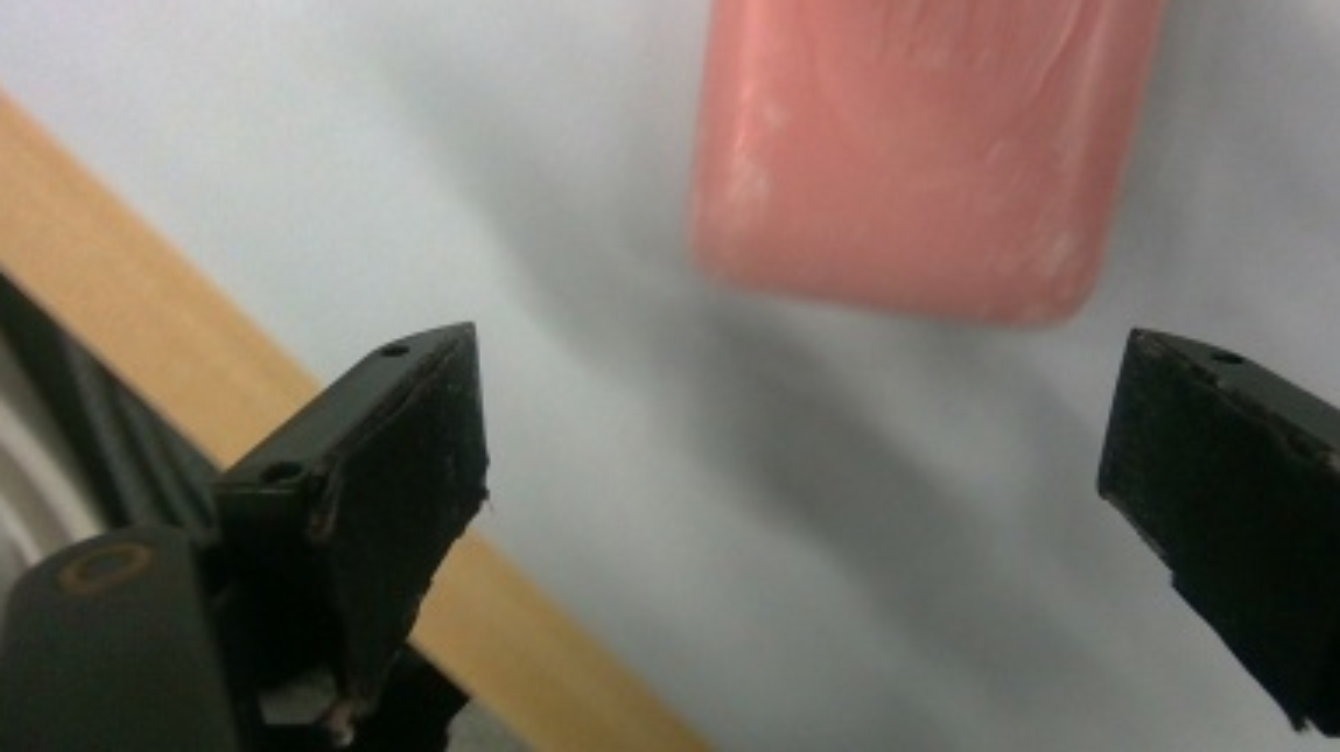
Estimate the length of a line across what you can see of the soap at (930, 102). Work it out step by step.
True span ≈ 5.3 cm
Edges: (703, 80), (1131, 123)
Span in pixels = √((1131 - 703)² + (123 - 80)²) = 430 px
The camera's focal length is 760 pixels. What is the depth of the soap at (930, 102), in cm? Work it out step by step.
Depth = focal length × true span / span in pixels = 760 × 5.3 / 430 = 9.4 cm
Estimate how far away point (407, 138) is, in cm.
12.8
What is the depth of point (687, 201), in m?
0.126
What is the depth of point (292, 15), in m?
0.124
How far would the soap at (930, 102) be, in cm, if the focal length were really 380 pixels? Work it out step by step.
Depth = focal length × true span / span in pixels = 380 × 5.3 / 430 = 4.7 cm
